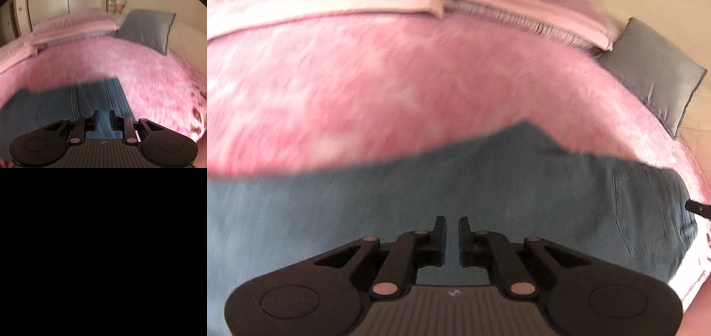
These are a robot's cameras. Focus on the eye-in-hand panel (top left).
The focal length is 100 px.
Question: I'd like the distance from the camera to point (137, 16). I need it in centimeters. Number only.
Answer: 54.5

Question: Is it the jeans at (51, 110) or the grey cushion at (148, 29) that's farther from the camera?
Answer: grey cushion

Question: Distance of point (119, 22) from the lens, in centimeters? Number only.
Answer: 68.5

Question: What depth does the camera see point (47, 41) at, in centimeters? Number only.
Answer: 60.6

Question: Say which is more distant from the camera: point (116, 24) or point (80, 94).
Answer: point (116, 24)

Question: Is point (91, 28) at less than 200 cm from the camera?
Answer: yep

